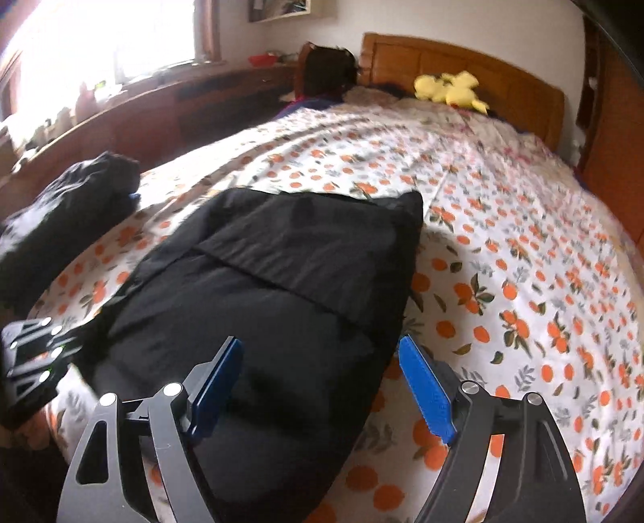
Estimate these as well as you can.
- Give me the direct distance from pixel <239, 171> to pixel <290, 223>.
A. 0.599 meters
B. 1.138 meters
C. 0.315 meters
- C
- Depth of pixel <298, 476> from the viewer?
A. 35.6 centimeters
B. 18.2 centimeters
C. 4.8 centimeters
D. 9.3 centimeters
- D
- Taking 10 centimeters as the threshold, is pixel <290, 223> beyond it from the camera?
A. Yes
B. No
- A
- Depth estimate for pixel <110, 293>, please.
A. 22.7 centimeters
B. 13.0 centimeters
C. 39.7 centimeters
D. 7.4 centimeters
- A
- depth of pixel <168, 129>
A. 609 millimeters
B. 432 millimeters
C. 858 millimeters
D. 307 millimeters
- C
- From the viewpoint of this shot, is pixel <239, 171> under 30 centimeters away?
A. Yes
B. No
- B
